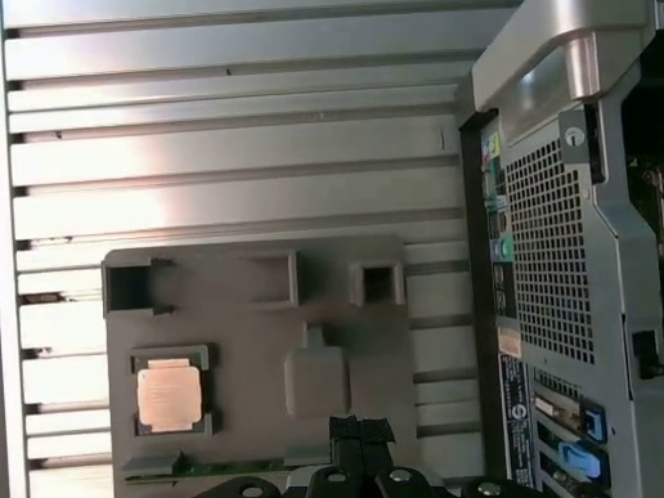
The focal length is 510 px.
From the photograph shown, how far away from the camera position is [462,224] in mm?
379

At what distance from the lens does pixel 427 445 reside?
0.373 m

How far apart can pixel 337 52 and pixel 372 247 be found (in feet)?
0.490

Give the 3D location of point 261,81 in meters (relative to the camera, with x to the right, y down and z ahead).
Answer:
(-0.052, -0.125, 0.378)

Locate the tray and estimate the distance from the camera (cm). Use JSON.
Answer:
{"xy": [251, 344], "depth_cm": 36.4}

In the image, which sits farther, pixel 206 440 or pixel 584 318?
pixel 206 440

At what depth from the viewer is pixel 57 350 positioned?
0.371m

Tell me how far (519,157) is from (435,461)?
0.737 ft

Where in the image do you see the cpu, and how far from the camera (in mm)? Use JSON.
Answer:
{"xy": [167, 394], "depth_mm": 347}

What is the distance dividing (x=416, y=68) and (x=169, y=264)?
233 millimetres

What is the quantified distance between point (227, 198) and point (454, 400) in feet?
0.735

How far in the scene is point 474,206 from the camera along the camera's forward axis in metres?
0.360

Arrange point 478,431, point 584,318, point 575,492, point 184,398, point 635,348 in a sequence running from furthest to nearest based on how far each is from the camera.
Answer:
point 478,431
point 184,398
point 575,492
point 584,318
point 635,348

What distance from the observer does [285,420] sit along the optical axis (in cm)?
36.4

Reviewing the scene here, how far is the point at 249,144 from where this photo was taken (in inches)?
14.80

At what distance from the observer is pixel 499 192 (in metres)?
0.335

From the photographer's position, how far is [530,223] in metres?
0.294

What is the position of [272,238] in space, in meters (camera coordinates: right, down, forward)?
(-0.044, -0.008, 0.374)

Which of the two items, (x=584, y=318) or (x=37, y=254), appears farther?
(x=37, y=254)
